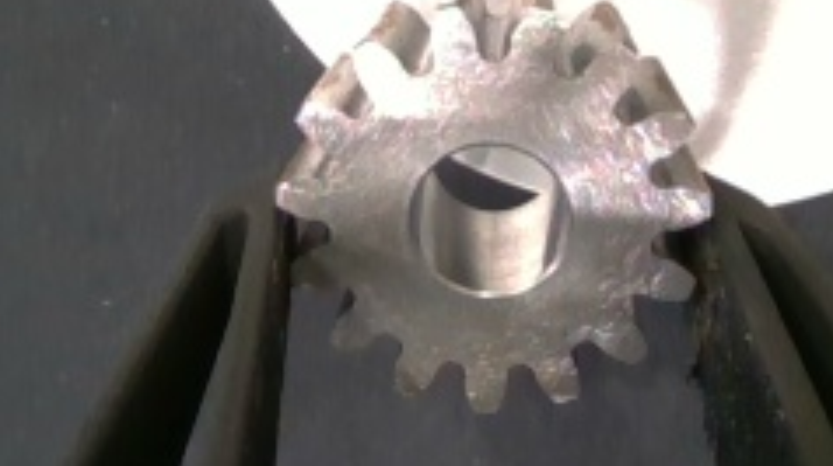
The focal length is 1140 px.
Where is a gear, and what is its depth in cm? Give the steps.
Pixel: (509, 89)
Edges: (332, 290), (671, 92)
Apparent size = √((671 − 332)² + (290 − 92)²) = 393 px
Real size ≈ 3.9 cm
Depth = focal length × real size / apparent size = 1140 × 3.9 / 393 = 11.3 cm
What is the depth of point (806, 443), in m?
0.09
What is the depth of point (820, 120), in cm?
15.4
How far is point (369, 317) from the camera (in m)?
0.12
